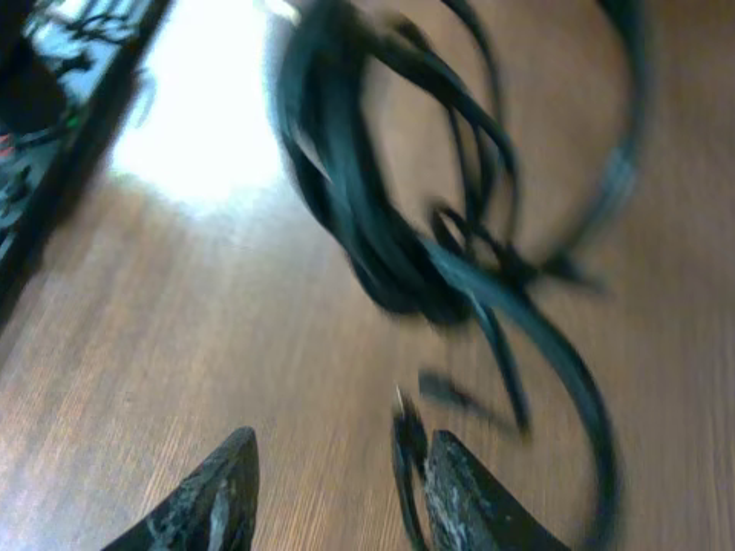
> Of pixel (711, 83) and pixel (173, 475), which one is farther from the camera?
Pixel (711, 83) is further.
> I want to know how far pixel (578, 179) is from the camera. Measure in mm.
405 mm from the camera.
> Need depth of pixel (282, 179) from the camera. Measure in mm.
397 mm or so.
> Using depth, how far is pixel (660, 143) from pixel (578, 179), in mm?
I get 85 mm.
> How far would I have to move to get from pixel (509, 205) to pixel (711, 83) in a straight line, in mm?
235 mm or so.
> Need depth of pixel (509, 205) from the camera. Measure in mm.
The camera is 393 mm from pixel (509, 205).
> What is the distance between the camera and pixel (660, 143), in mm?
It's roughly 423 mm from the lens.
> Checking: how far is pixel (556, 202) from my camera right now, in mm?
Close to 396 mm.
